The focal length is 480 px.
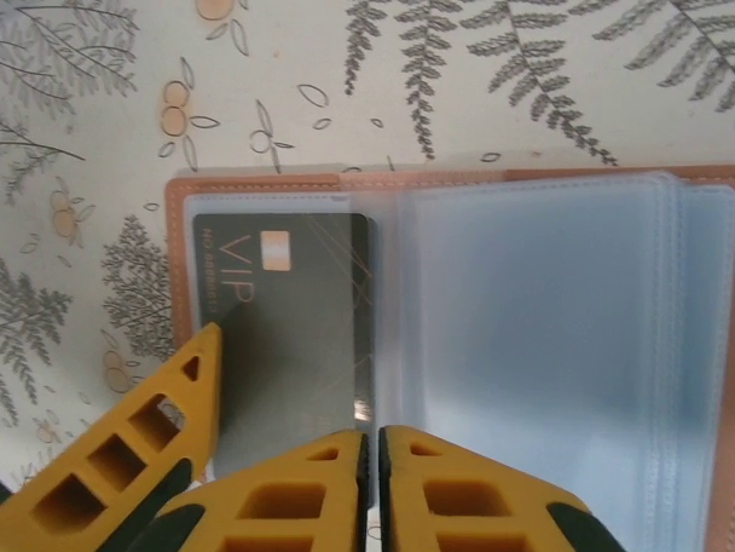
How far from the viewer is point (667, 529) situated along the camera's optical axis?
11.5cm

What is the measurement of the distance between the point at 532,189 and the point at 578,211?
1.1 cm

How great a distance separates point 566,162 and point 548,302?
33 millimetres

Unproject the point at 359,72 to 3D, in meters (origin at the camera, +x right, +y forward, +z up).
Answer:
(-0.002, 0.125, 0.054)

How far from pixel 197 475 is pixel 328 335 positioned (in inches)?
1.83

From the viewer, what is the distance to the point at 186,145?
14.7cm

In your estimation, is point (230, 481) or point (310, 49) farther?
point (310, 49)

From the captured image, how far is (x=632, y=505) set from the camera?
0.376 ft

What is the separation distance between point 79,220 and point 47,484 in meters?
0.10

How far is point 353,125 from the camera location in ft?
0.42

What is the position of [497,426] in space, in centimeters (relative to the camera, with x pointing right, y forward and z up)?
(3.3, 11.8, -3.8)

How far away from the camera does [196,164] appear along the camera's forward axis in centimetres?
14.7

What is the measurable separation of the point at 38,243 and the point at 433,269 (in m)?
0.15

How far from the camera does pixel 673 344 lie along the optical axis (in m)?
0.10

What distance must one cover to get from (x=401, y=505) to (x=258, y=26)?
12.7 cm

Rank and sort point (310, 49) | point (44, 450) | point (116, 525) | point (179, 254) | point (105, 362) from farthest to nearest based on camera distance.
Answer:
point (44, 450), point (105, 362), point (179, 254), point (310, 49), point (116, 525)

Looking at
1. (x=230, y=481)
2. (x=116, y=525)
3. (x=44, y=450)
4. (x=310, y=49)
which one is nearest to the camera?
(x=230, y=481)

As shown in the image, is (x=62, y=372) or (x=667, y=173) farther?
(x=62, y=372)

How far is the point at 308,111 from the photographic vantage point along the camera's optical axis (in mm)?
132

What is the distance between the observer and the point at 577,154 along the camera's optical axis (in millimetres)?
111

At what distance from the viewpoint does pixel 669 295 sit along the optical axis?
0.337 feet

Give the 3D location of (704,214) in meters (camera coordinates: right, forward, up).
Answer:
(0.073, 0.102, 0.013)

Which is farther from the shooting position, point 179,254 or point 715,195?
point 179,254
